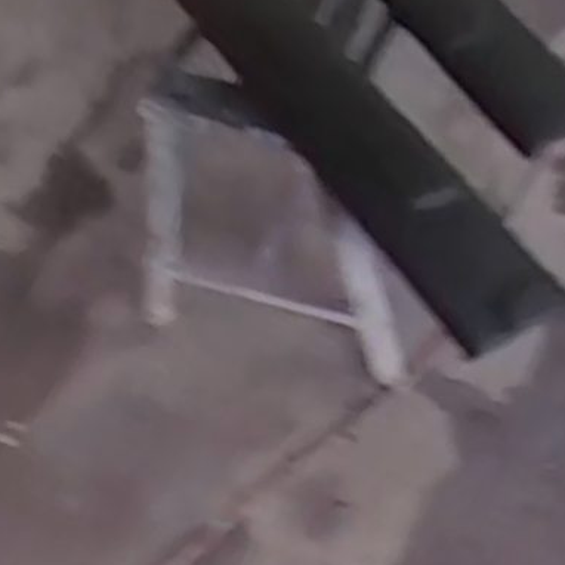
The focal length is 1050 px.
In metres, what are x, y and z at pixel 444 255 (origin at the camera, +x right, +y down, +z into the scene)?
(0.178, -0.029, 1.156)

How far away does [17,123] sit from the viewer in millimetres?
2001

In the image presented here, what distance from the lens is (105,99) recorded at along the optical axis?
201.6 cm

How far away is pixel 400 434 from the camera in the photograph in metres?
1.541

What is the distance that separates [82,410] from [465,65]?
772 mm

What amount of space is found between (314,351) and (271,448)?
198 millimetres

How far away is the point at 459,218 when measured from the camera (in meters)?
1.169

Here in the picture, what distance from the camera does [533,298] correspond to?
115.0cm

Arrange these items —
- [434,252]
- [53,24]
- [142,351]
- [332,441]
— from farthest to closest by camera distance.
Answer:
[53,24] → [142,351] → [332,441] → [434,252]

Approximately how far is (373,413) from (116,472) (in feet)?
1.305

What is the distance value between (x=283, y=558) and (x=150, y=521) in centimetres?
20.4

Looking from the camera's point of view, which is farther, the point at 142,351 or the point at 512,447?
the point at 142,351

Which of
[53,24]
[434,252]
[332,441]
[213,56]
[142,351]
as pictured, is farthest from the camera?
[53,24]

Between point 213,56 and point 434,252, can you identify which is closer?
point 434,252

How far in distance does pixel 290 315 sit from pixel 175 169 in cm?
33.2

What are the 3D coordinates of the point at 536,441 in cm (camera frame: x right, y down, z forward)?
(37.1, 23.1, 150.4)

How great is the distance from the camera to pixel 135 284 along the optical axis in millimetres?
1784

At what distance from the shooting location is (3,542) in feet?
4.821

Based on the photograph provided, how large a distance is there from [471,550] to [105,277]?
30.59 inches

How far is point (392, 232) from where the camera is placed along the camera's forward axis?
1.175 metres

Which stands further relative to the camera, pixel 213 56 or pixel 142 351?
pixel 142 351

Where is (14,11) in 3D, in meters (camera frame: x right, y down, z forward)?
(-0.522, -0.523, 2.124)

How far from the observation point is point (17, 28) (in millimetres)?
2116
